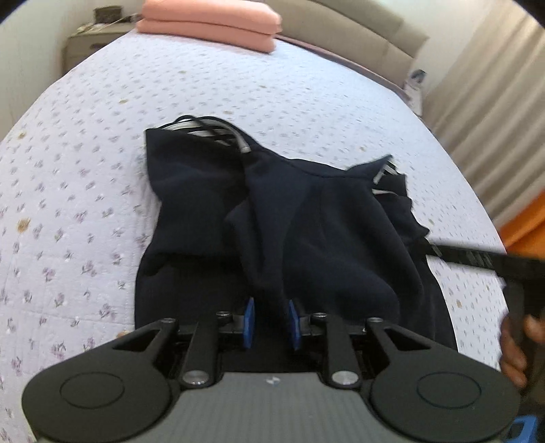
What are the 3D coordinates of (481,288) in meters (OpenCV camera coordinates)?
(0.570, 0.128, 0.509)

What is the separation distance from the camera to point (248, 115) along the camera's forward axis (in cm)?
49.3

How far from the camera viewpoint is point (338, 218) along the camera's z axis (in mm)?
338

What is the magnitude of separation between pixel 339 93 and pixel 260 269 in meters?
0.90

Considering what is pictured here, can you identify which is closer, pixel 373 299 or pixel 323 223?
pixel 373 299

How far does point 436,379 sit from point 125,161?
1.292 ft

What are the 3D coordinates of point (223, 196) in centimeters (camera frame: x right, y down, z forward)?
(-5.7, -5.3, 29.6)

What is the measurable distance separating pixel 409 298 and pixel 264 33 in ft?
3.57

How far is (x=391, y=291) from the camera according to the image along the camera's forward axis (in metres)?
0.25

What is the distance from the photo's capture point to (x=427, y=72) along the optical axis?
1582 millimetres

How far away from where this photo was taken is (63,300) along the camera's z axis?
0.19m

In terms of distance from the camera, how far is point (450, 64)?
145.0cm

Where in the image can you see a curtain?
[494,119]

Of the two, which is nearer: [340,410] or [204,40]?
[340,410]

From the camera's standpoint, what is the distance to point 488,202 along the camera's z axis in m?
1.28

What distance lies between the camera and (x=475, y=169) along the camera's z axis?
4.448 ft

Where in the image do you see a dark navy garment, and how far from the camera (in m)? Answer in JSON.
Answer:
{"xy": [289, 231], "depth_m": 0.273}

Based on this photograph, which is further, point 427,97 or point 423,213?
point 427,97

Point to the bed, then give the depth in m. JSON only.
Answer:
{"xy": [103, 170], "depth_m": 0.286}

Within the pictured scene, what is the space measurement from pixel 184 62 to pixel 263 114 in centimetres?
32.6
